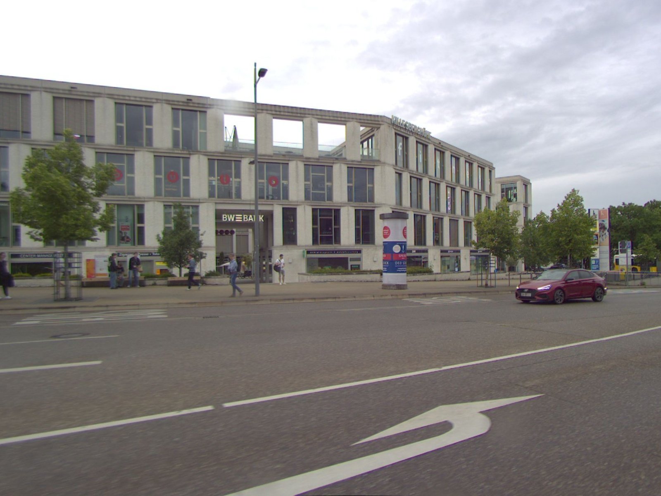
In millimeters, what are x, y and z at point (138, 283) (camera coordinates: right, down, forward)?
(-10100, 1825, 22111)

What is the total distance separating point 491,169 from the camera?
61.4 m

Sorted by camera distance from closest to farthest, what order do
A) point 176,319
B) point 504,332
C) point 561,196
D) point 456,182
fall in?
point 504,332 < point 176,319 < point 561,196 < point 456,182

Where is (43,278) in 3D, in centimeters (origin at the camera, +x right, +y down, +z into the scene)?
(-1482, 154, 2195)

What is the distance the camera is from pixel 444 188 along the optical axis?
1991 inches

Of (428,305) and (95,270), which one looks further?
(95,270)

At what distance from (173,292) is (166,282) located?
5.41 metres

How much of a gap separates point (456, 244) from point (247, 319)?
146 feet

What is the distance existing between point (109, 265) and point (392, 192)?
89.9ft

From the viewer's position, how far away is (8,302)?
1442 cm

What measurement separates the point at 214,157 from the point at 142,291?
66.3ft

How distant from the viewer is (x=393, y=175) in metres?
41.7

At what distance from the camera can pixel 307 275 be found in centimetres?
2665

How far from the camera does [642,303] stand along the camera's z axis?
14.1 meters

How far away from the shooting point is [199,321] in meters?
11.2

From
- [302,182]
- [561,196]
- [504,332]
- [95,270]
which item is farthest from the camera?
[302,182]

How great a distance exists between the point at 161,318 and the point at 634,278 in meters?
32.5

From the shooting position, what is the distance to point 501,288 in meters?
22.6

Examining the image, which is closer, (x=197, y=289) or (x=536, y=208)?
(x=197, y=289)

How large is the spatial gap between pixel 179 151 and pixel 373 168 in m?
17.7

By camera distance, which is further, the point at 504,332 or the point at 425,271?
the point at 425,271

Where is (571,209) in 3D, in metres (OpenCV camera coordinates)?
(17.40, -2.66, 28.47)

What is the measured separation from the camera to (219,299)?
54.8ft
